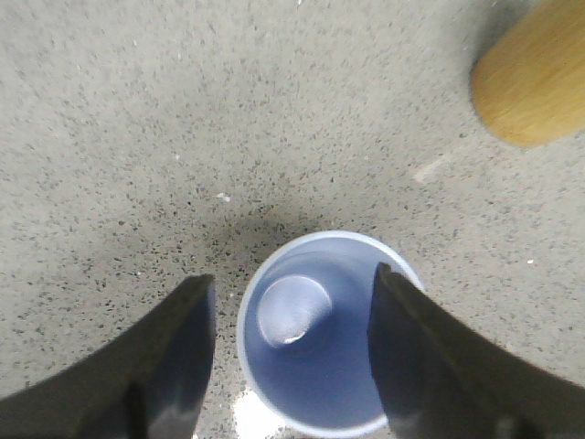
Question: Is the spot at pixel (347, 287) nearer than 10 centimeters to the camera or not? Reply YES or NO.
Answer: NO

Question: depth from camera for the spot at pixel (566, 255)
Give it in cm. Digits only.
Answer: 31.4

Question: Compute the depth of the spot at pixel (39, 105) in camera coordinates. Give it in cm. Digits only.
Answer: 27.6

Question: the depth at the spot at pixel (134, 44), in cm? Digits only.
Answer: 29.3

Question: From this vantage point, how far off is the spot at pixel (33, 299), in cm? Digits only.
Answer: 25.6

Question: Tell me the distance between the camera and the spot at pixel (52, 151). Give it in cm. Digits only.
Answer: 27.3

Question: Can you estimate how far the spot at pixel (33, 299) is from the spot at pixel (566, 255), in cm? Digits only.
Answer: 34.2

Question: the depth at the spot at pixel (339, 217), in cm? Digits only.
Answer: 29.3

